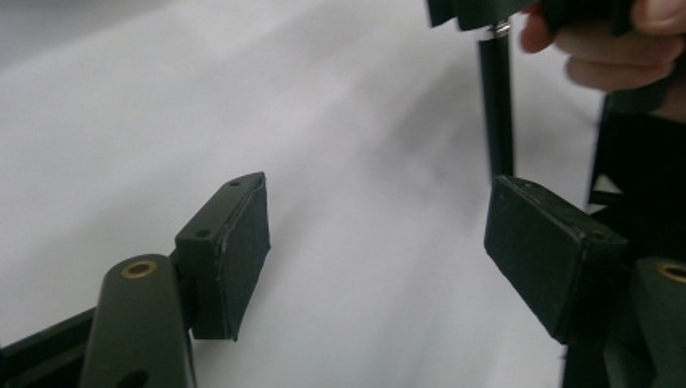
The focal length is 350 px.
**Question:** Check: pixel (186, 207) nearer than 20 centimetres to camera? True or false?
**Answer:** true

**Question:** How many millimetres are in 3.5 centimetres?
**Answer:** There are 35 millimetres in 3.5 centimetres.

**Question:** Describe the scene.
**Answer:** Two dark gripper fingers are open over a plain, pale surface. In the upper right, a person's hand is near a dark object, with a thin black rod beside it. Soft shadows fall across the surface.

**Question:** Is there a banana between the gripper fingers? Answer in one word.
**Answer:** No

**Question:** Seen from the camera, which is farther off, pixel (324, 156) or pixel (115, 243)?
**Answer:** pixel (324, 156)

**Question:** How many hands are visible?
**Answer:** One hand.

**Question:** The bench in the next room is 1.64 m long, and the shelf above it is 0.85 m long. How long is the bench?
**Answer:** The bench is 1.64 m long.

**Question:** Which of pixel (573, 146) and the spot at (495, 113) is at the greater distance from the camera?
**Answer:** pixel (573, 146)

